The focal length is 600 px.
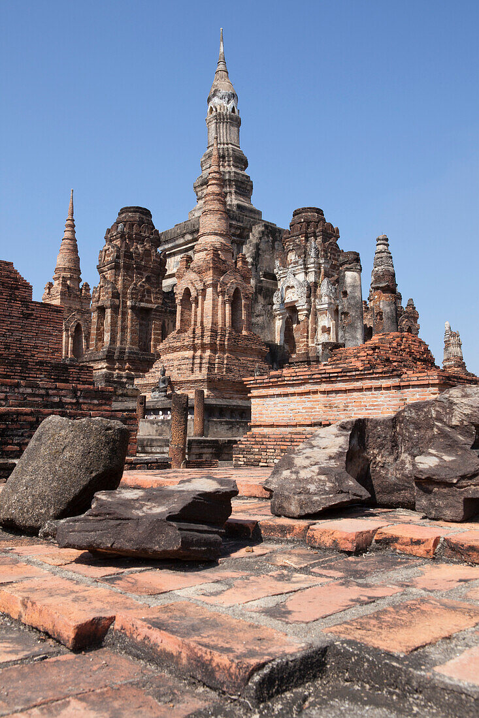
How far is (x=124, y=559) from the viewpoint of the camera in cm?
315

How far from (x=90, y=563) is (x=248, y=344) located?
46.0 ft

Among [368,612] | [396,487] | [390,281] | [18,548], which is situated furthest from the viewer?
[390,281]

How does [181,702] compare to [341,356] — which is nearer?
[181,702]

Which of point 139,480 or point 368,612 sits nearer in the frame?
point 368,612

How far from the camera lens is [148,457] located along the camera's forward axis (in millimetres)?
8078

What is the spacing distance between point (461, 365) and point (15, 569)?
2850 cm

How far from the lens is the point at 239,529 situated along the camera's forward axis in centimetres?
383

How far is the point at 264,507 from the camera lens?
462cm

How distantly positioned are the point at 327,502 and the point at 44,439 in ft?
6.36

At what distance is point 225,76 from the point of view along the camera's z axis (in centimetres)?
2820

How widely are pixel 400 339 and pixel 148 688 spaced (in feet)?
29.8

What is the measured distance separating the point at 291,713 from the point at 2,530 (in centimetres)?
288

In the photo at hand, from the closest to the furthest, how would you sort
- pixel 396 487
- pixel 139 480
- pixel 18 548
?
pixel 18 548, pixel 396 487, pixel 139 480

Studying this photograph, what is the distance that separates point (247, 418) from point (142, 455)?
3873 millimetres

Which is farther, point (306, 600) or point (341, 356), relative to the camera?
point (341, 356)

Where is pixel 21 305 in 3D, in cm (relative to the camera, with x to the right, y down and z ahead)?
(-436, -107, 1201)

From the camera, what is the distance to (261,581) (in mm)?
2719

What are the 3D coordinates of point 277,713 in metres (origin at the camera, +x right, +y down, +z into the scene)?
(0.11, 0.99, 1.67)

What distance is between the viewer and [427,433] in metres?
4.29

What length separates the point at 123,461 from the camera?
396cm

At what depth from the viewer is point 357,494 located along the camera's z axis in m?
3.89

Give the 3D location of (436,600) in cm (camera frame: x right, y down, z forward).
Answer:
(79, 97, 240)
